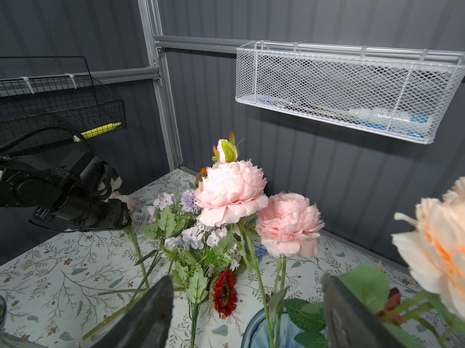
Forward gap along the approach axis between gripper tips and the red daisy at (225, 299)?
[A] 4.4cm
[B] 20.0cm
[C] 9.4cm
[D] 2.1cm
B

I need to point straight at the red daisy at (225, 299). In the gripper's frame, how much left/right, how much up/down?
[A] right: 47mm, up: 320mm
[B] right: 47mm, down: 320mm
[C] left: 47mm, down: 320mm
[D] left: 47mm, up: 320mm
C

